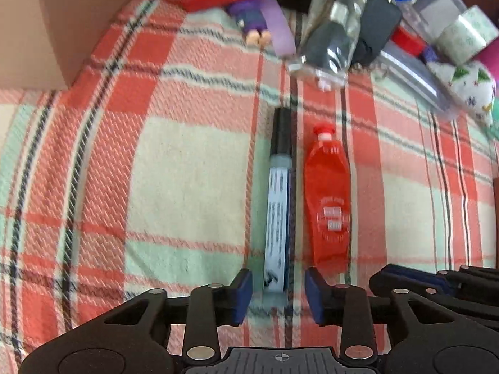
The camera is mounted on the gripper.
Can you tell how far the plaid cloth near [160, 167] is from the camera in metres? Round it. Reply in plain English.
The camera is separated from the plaid cloth near [160, 167] by 0.16m.

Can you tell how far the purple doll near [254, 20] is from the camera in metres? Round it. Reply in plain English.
The camera is separated from the purple doll near [254, 20] by 0.19m.

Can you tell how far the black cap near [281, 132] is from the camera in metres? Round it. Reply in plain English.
The camera is separated from the black cap near [281, 132] by 0.18m.

